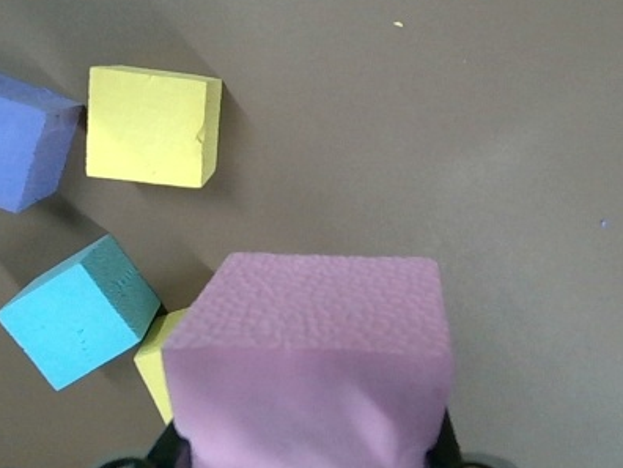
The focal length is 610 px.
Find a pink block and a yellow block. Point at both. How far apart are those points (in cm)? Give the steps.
Pink block: pixel (309, 364), depth: about 11.8 cm
Yellow block: pixel (151, 117), depth: about 32.6 cm
Offset across the image: about 12.7 cm
Depth offset = 32.6 - 11.8 = 20.8 cm
Distance = sqrt(offset across the image^2 + depth offset^2) = sqrt(12.7^2 + 20.8^2) = 24.4 cm
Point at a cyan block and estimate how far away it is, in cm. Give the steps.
Position in the image: (92, 306)
Edge pixels: (50, 271), (114, 357)
Size in pixels = sqrt((114 - 50)^2 + (357 - 271)^2) = 107 px
True size: about 6.2 cm
Depth = focal length * true size / size in pixels = 610 * 6.2 / 107 = 35.3 cm
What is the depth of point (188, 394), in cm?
12.2
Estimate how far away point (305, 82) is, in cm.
38.6
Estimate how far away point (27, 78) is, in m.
0.372
